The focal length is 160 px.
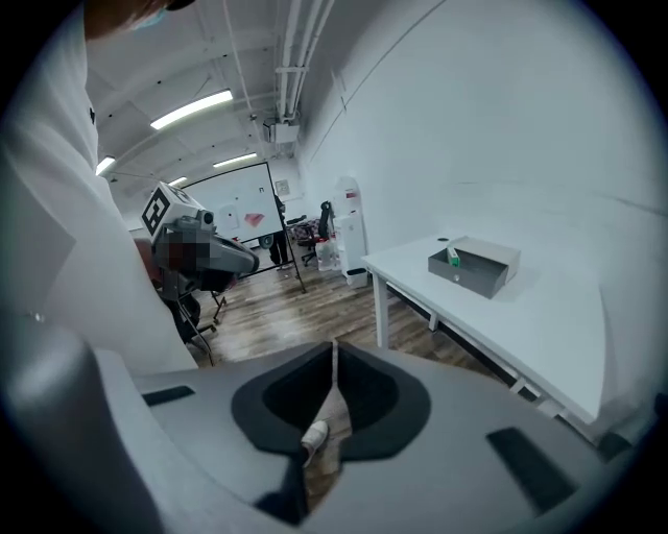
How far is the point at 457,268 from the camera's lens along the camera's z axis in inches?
15.61

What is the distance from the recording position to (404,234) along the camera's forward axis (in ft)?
4.045

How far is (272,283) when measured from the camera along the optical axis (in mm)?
2427

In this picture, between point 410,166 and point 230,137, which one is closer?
point 410,166

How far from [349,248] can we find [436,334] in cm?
126.6

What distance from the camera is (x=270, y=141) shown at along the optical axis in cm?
291.4

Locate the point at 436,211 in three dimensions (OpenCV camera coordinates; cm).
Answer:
(64.5, -34.1, 87.1)

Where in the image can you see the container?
(475,270)

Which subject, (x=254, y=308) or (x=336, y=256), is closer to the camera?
(x=254, y=308)

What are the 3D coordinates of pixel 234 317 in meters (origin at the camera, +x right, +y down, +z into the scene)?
(-1.241, 0.650, 1.703)

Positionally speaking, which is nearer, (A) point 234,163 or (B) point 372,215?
(B) point 372,215

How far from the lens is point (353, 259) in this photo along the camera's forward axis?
1923mm

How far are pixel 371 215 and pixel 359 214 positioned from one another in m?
0.197

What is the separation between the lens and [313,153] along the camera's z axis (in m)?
2.735

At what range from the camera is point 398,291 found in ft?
5.064

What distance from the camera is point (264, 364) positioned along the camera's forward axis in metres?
0.066

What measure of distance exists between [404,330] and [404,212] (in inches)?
37.19

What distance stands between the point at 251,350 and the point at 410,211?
175.7 centimetres
